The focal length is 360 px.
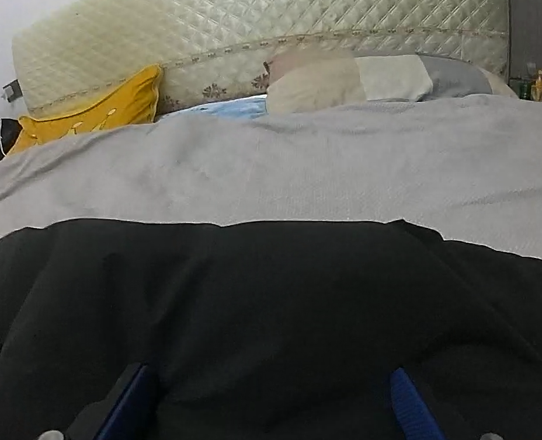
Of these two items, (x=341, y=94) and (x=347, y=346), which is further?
(x=341, y=94)

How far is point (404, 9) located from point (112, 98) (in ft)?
3.047

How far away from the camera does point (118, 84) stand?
3.667 ft

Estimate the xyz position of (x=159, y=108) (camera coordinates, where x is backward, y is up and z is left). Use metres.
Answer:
(-1.166, 0.394, 0.379)

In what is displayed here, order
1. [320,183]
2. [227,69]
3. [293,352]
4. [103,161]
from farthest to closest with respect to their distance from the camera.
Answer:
1. [227,69]
2. [103,161]
3. [320,183]
4. [293,352]

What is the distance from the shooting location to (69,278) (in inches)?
5.60

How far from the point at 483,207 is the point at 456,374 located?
0.360 meters

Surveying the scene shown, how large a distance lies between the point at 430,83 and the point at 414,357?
2.645ft

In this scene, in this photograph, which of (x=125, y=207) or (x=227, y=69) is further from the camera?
(x=227, y=69)

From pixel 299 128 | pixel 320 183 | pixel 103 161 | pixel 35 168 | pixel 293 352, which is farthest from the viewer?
pixel 35 168

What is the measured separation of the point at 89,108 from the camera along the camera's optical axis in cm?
105.2

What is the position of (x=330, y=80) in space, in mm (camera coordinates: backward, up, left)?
(-815, 341, -141)

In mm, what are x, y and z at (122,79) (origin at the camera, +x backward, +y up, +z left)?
(-1110, 504, 505)

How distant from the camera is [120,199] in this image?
0.566 metres

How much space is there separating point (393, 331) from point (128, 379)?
0.299ft

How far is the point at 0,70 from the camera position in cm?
118.8

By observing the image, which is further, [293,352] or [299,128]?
[299,128]

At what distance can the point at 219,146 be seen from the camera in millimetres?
665

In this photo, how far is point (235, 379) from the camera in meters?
0.108

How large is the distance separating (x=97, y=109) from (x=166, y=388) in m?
1.127

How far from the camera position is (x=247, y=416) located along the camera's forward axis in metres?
0.100

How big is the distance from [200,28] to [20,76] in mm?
773

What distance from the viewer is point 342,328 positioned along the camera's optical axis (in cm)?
11.9
